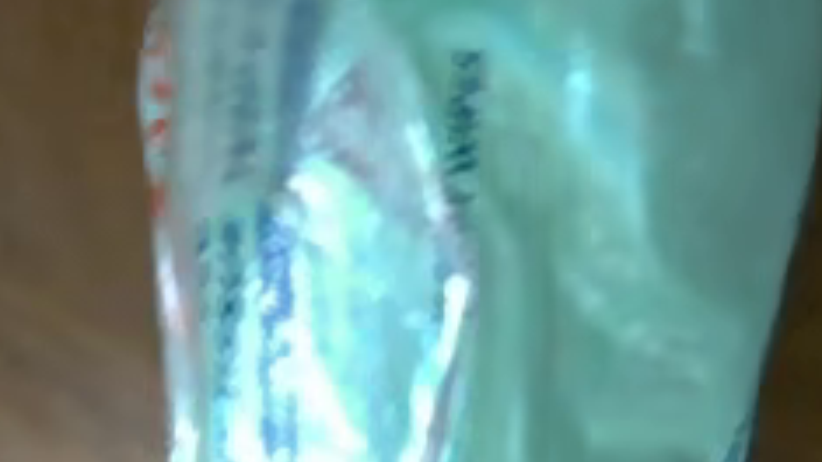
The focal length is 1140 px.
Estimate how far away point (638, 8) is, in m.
0.08
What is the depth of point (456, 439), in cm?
9.4
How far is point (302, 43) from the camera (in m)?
0.09
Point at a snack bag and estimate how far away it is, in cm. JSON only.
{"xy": [491, 40], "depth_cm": 8.0}
